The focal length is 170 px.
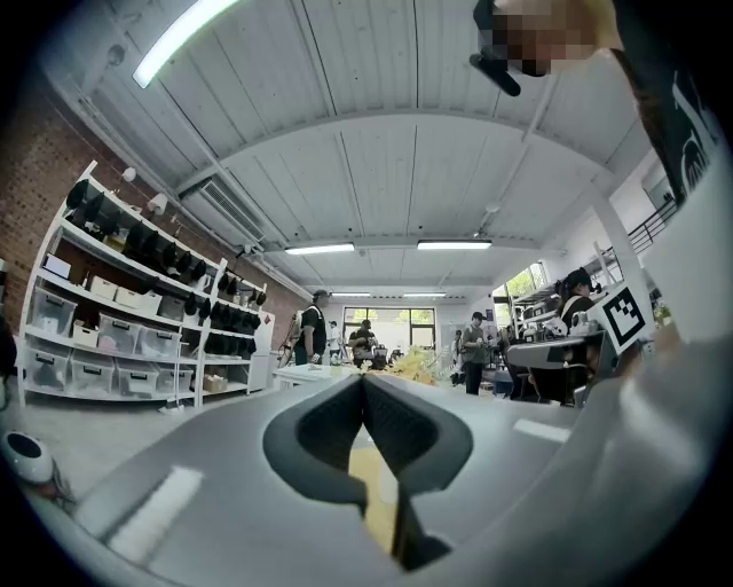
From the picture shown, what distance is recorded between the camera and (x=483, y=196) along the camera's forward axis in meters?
1.964

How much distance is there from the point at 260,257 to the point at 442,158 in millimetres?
3587

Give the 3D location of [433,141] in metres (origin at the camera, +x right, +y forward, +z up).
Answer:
(0.734, 1.406, 1.579)

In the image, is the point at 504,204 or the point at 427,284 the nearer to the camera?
the point at 504,204

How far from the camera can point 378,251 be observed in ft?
11.823

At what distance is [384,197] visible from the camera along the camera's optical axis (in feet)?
7.379

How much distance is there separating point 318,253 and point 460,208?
2956 millimetres

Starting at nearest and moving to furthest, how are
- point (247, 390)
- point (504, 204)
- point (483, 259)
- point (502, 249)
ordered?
point (504, 204)
point (247, 390)
point (502, 249)
point (483, 259)

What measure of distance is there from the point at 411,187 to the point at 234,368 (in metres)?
4.151

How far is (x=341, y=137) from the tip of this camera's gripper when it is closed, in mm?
2148

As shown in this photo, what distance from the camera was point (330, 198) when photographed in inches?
90.91

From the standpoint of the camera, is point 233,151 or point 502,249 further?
point 502,249

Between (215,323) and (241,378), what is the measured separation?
1.176 m

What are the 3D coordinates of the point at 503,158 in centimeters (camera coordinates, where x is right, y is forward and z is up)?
(161.6, 137.2, 153.9)

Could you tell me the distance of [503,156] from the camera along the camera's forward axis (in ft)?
4.414

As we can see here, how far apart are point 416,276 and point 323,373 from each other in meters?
3.912

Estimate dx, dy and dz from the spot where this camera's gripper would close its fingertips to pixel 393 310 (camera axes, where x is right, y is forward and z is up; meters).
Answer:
(0.892, 5.065, -0.518)

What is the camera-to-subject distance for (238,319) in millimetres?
2390

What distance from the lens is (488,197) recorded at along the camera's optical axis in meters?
1.960

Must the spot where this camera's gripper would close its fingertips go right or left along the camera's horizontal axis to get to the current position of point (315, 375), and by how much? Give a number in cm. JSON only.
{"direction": "left", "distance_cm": 40.5}

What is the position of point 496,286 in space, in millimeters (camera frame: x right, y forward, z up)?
(3959, 4415, 159)

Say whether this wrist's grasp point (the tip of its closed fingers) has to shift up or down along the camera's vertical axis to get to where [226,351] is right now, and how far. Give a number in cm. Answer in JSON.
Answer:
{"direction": "down", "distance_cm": 85.8}

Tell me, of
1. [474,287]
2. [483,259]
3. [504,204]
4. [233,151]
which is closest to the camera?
[233,151]

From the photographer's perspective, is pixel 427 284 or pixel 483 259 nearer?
pixel 483 259

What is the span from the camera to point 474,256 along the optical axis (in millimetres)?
3449

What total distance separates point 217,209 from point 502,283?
6.792 m

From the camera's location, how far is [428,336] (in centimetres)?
488.0
